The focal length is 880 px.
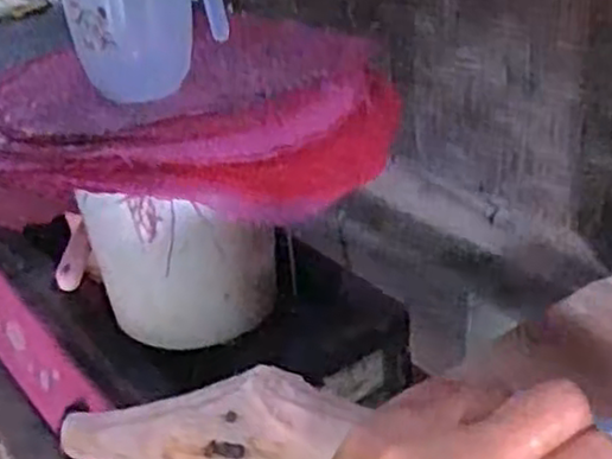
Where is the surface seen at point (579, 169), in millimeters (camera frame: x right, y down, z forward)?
(337, -75, 1100)

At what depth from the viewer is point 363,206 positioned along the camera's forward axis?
4.393 feet

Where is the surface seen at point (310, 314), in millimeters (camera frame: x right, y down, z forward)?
(4, 99, 1019)

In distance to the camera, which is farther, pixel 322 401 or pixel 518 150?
pixel 518 150

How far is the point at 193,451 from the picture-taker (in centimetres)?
39.1

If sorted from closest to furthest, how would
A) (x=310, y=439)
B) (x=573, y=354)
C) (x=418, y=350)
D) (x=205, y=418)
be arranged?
1. (x=310, y=439)
2. (x=205, y=418)
3. (x=573, y=354)
4. (x=418, y=350)

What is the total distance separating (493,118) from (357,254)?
30.0 cm

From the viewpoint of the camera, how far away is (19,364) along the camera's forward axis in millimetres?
1131

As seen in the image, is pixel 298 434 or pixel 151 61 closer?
pixel 298 434

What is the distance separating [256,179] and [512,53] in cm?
53.3

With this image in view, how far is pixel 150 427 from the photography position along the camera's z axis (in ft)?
1.370

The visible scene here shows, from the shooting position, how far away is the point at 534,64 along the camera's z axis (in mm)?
1109

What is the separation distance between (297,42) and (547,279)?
0.414 m

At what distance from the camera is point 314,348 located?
0.986 m

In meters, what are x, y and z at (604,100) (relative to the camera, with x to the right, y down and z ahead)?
(0.347, -0.151, 1.039)

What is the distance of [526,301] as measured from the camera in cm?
109.5

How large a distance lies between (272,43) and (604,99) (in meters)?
0.399

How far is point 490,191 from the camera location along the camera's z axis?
1229 mm

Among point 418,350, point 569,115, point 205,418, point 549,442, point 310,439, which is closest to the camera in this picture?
point 549,442

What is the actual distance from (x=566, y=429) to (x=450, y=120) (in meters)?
1.026

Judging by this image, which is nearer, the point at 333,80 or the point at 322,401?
the point at 322,401

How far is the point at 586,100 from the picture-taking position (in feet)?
3.475

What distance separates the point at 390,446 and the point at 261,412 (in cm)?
9.5
